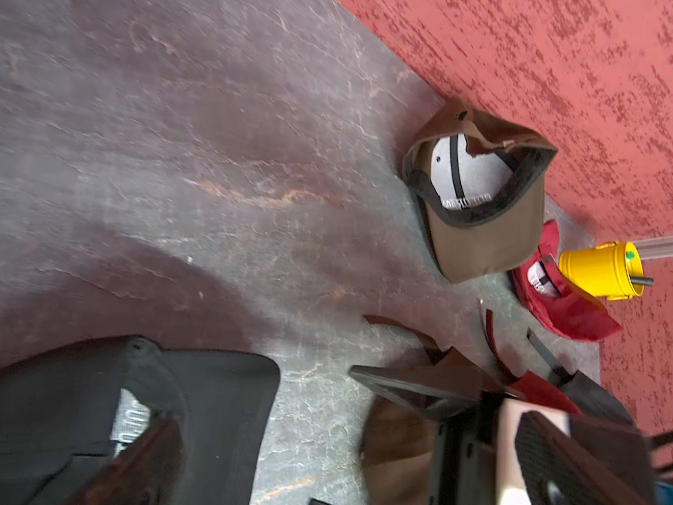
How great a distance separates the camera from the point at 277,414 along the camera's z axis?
1.071ft

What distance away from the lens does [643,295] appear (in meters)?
0.78

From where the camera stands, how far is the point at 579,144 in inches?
22.48

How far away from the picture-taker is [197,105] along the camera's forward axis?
32.0 centimetres

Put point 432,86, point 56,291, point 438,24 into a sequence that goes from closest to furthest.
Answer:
point 56,291
point 438,24
point 432,86

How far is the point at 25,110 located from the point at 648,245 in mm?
1095

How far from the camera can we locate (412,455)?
329mm

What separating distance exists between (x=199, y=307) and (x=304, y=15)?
1.114 ft

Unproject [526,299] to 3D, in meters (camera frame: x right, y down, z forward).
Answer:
(0.309, 0.070, 0.550)

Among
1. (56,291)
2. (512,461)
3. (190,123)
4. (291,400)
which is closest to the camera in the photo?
(512,461)

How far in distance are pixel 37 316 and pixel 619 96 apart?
699mm

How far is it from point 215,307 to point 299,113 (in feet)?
0.71

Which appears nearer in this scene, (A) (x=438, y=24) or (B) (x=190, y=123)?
(B) (x=190, y=123)

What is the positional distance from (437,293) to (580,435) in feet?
1.17

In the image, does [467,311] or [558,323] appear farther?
[558,323]

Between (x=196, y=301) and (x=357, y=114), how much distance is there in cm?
28.6

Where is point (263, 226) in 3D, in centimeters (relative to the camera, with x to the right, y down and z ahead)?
(-7.1, -2.5, 34.2)

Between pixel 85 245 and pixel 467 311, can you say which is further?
pixel 467 311

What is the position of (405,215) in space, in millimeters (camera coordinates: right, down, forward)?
(94, -47, 462)

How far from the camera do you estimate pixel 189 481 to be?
0.863 feet

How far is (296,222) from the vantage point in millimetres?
363

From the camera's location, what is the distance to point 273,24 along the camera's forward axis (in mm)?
380

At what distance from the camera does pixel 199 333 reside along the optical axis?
29.7cm
